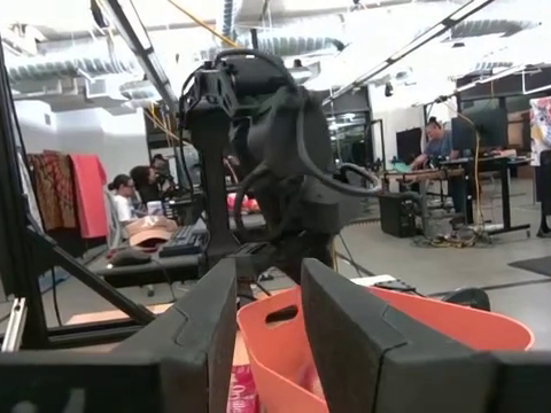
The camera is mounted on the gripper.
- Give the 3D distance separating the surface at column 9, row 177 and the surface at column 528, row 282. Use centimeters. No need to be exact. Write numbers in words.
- three hundred forty-four centimetres
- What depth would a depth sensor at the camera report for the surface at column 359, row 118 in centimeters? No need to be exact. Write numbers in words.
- five hundred sixty-seven centimetres
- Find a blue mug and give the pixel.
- no blue mug visible
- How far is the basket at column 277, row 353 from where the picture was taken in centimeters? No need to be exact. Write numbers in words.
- fifty centimetres
